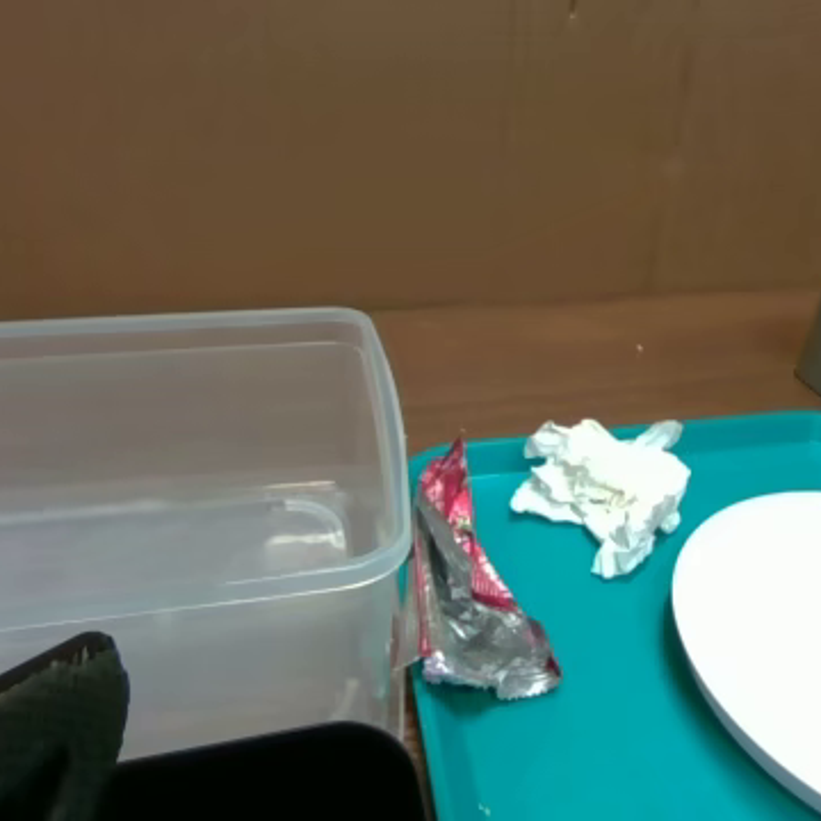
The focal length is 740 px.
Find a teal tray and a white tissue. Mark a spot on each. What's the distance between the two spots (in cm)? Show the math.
Teal tray: pixel (614, 749), depth ≈ 27.1 cm
White tissue: pixel (605, 486), depth ≈ 37.2 cm
Offset across the image ≈ 8.7 cm
Depth offset = 37.2 - 27.1 = 10.1 cm
Straight-line distance = √(offset across the image² + depth offset²) = √(8.7² + 10.1²) = 13.3 cm
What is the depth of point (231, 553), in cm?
35.1
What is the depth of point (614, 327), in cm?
60.3
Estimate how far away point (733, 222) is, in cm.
64.8
